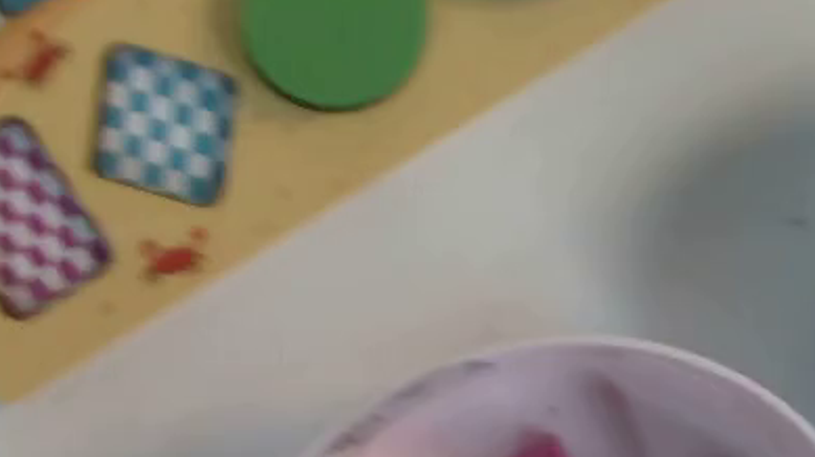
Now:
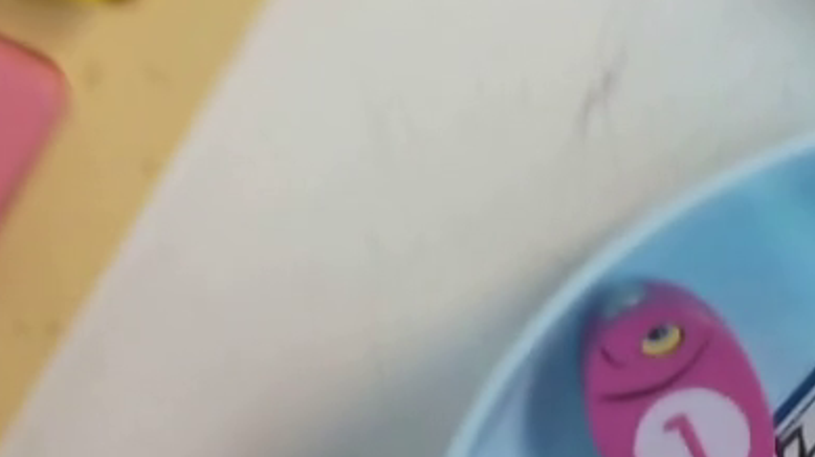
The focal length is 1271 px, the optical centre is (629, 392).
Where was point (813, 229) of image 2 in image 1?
out of view
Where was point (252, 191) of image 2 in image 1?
out of view
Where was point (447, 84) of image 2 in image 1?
out of view
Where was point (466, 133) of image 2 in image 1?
out of view
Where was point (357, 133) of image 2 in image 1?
out of view
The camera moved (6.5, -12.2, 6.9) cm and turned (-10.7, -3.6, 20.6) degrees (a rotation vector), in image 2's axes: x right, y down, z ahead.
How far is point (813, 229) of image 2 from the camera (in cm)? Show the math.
Same point in image 1: out of view, so can't triangulate
Depth ≈ 16.8 cm
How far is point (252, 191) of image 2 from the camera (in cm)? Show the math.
Same point in image 1: out of view, so can't triangulate
Depth ≈ 16.3 cm
